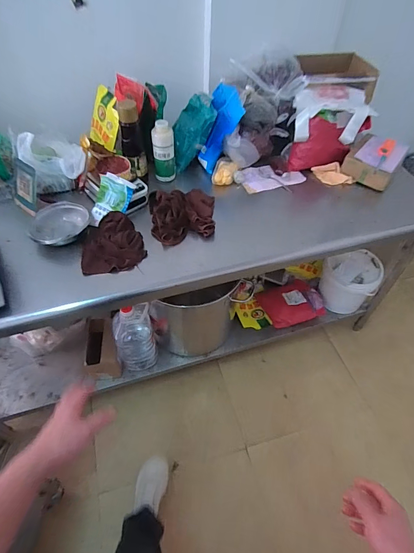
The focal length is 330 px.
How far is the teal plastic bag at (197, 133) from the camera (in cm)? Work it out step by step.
Edges: (211, 98), (175, 161)
Actual span: about 25.3 cm
Apparent span = sqrt((211 - 175)^2 + (161 - 98)^2) = 73 px
Distance = focal length * actual span / apparent span = 330 * 25.3 / 73 = 114.4 cm
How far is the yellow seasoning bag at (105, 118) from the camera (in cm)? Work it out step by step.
Edges: (108, 88), (99, 144)
Actual span: about 18.5 cm
Apparent span = sqrt((108 - 99)^2 + (144 - 88)^2) = 57 px
Distance = focal length * actual span / apparent span = 330 * 18.5 / 57 = 107.1 cm
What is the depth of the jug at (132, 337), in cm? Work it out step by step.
Edges: (128, 306), (141, 371)
Actual span: about 25.9 cm
Apparent span = sqrt((141 - 128)^2 + (371 - 306)^2) = 66 px
Distance = focal length * actual span / apparent span = 330 * 25.9 / 66 = 129.5 cm
